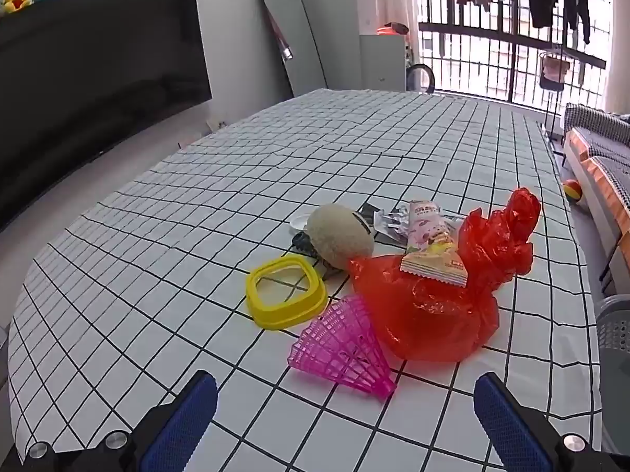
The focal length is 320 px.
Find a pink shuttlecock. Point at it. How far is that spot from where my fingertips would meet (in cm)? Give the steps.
Where the fingertips would meet: at (345, 367), depth ≈ 13.1 cm
Pink shuttlecock: at (338, 348), depth ≈ 20.7 cm
Forward = object depth − fingertip depth = 20.7 − 13.1 = 7.6 cm
Right of the fingertips ≈ -0.4 cm
Down from the fingertips ≈ 0.7 cm
Straight-line distance = √(forward² + right² + down²) = √(7.6² + (-0.4)² + 0.7²) = 7.6 cm
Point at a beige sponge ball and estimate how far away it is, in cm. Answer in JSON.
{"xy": [338, 233], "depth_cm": 26.9}
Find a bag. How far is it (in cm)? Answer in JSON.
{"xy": [425, 320], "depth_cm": 19.2}
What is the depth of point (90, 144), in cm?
93.2
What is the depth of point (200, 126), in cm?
150.9
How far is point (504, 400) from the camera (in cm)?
9.0
